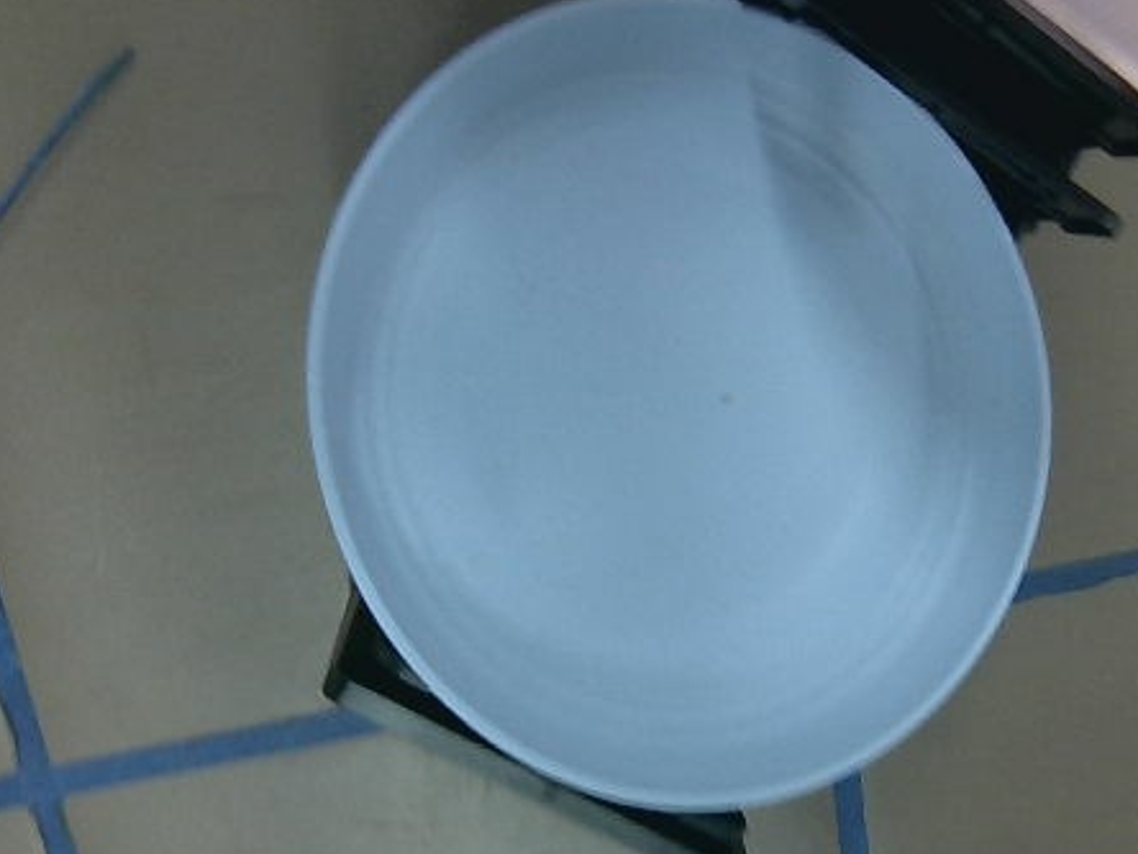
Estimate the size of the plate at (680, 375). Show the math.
True size ≈ 20.1 cm
Opposite edges: (353, 186), (999, 617)
Size in the image = sqrt((999 - 353)^2 + (617 - 186)^2) = 777 px
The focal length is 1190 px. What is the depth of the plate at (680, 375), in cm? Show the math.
Depth = focal length * true size / size in the image = 1190 * 20.1 / 777 = 30.8 cm
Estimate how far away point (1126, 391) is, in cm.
38.4
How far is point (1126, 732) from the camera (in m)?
0.41
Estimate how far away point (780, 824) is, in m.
0.40
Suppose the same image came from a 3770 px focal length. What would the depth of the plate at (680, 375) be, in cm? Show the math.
Depth = focal length * true size / size in the image = 3770 * 20.1 / 777 = 97.5 cm
